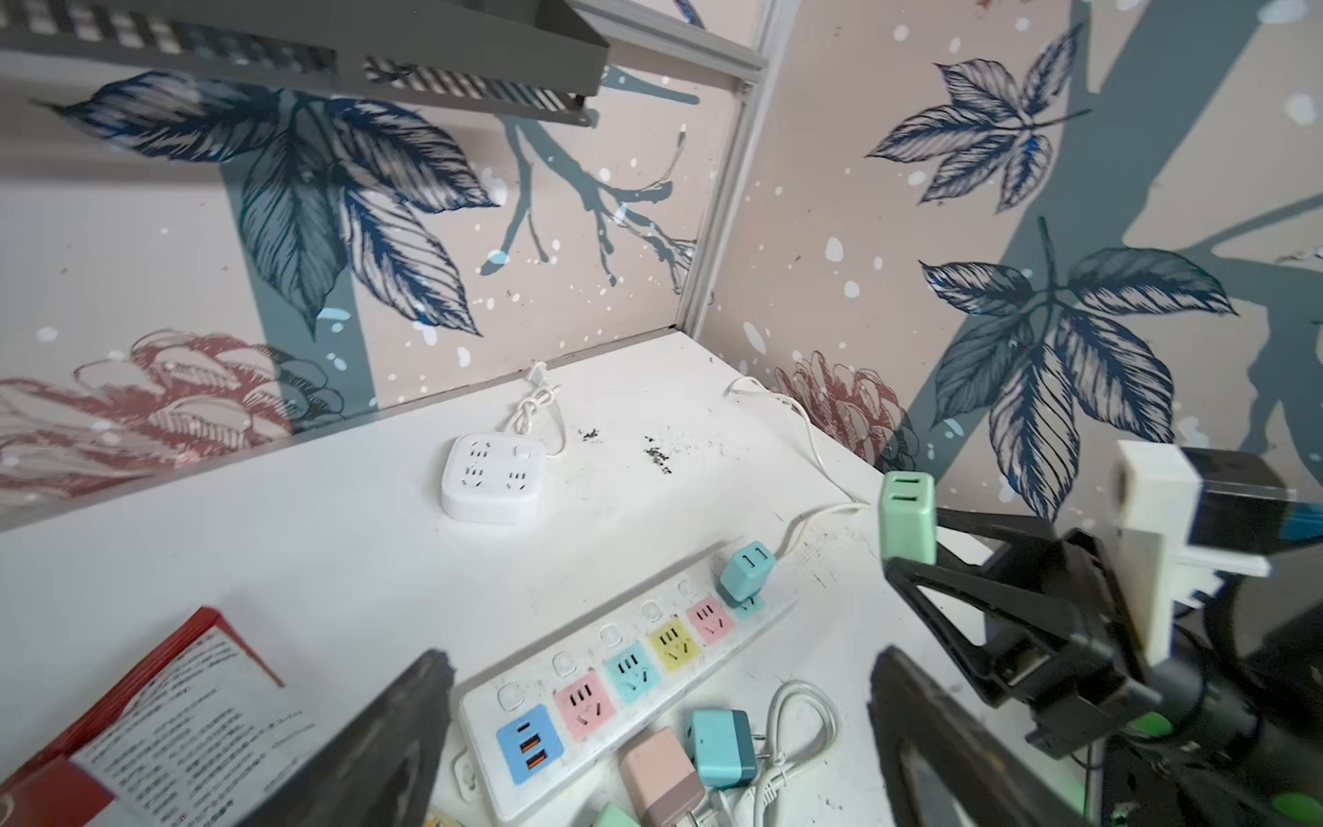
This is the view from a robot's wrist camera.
To swap the places of the green plug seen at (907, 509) and the power strip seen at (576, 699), which way in the image must the power strip move, right or left?
A. right
B. left
A. right
Suppose the picture is drawn on a screen starting at its top row. Which shows up first, the green plug or the power strip?
A. the power strip
B. the green plug
B. the green plug
Tapping the green plug on its right edge sends it which way, toward the centre or away from the centre of the image?
A. toward the centre
B. away from the centre
A. toward the centre
Suppose a haze effect is added that grows stronger toward the bottom of the picture; which of the green plug or the power strip looks hazier?
A. the green plug
B. the power strip
B. the power strip
